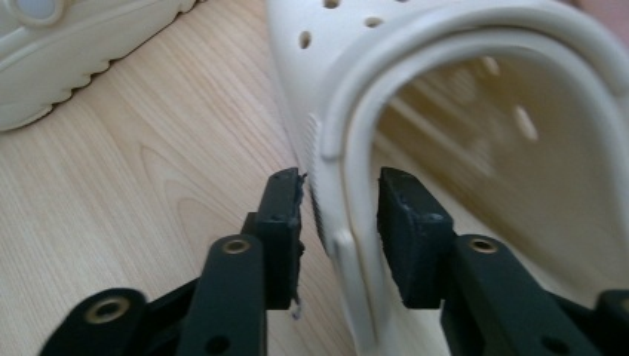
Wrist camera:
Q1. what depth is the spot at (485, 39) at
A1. That's 7.5 cm.

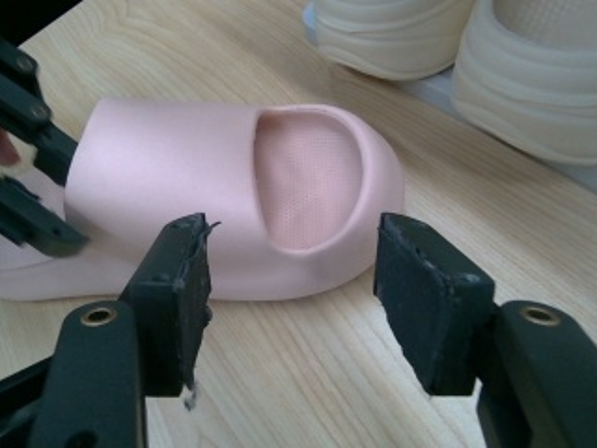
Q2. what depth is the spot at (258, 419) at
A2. That's 16.8 cm.

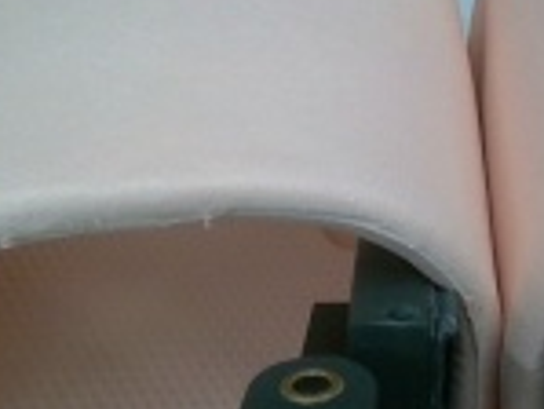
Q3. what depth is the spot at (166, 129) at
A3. That's 8.5 cm.

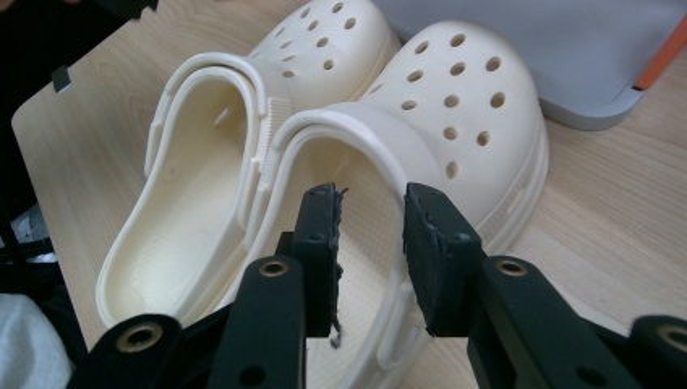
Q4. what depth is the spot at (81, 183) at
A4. That's 32.4 cm.

